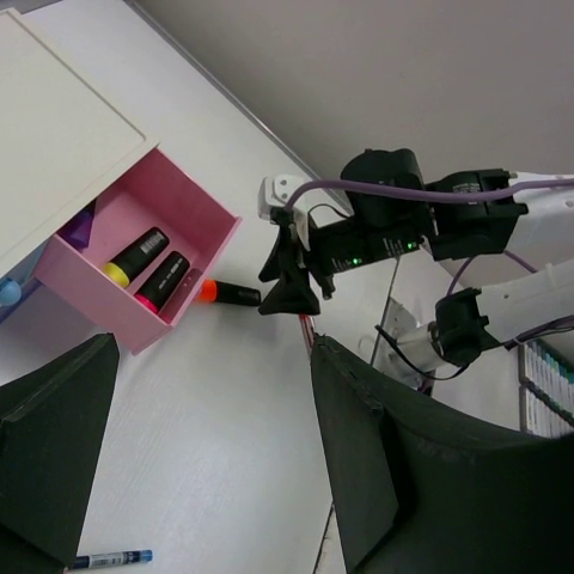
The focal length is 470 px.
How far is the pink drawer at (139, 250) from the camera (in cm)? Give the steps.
Physical size ~ 16.2 cm
Edges: (85, 315), (196, 184)
Apparent size = sqrt((196 - 85)**2 + (315 - 184)**2) = 172 px
Depth = focal length * physical size / apparent size = 470 * 16.2 / 172 = 44.3 cm
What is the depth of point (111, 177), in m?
0.389
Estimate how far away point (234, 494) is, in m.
0.500
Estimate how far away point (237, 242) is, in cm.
67.2
